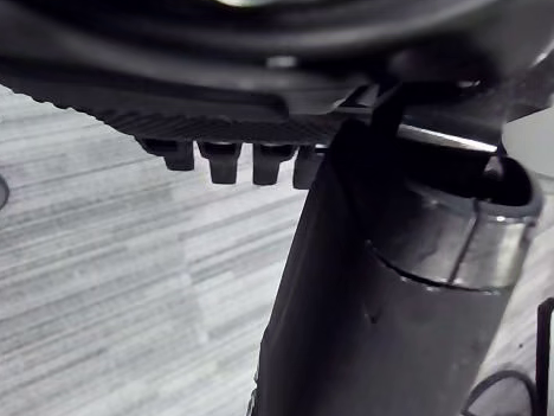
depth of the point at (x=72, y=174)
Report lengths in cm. 55.4 centimetres
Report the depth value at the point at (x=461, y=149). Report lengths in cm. 5.3 centimetres
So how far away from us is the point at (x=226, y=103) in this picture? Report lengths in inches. 2.2 inches
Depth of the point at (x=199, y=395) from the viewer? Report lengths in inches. 28.2 inches
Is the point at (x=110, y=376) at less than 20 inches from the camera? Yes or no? No
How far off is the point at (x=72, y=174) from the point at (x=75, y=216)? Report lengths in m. 0.066 metres
